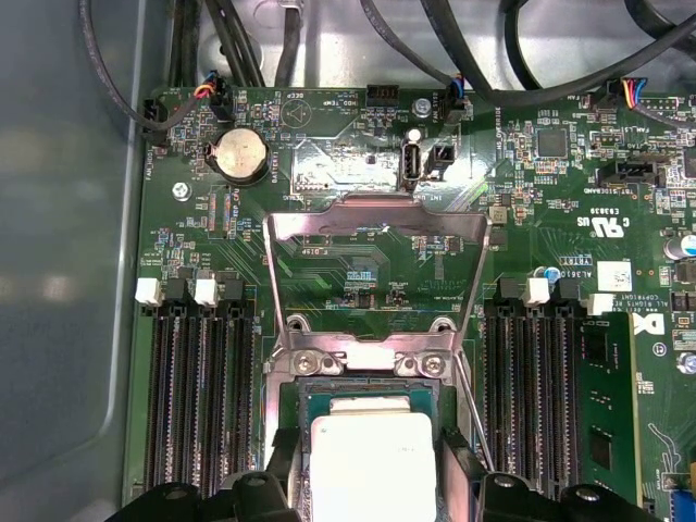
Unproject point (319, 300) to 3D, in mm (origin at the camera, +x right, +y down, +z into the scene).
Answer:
(-10, 13, 165)

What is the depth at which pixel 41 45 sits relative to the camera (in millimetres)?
118

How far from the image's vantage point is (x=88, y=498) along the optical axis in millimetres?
142

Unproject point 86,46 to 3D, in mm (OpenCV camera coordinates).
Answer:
(-83, -70, 137)

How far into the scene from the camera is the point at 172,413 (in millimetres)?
159

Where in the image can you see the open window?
(375, 223)

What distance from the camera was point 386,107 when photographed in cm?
17.3

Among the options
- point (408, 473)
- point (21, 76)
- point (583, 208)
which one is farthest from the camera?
point (583, 208)

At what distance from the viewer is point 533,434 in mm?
156

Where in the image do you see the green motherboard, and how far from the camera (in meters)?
[609,360], 0.139 meters

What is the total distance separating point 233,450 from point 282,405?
2.4cm

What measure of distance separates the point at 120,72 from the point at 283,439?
143 millimetres

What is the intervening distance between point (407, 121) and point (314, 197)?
0.158ft

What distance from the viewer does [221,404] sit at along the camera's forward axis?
15.9cm

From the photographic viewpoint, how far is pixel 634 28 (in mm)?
190

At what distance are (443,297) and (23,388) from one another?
0.134 metres

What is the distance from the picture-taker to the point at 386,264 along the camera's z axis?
6.53 inches

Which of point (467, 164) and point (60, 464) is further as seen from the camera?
point (467, 164)

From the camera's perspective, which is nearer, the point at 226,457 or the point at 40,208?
the point at 40,208
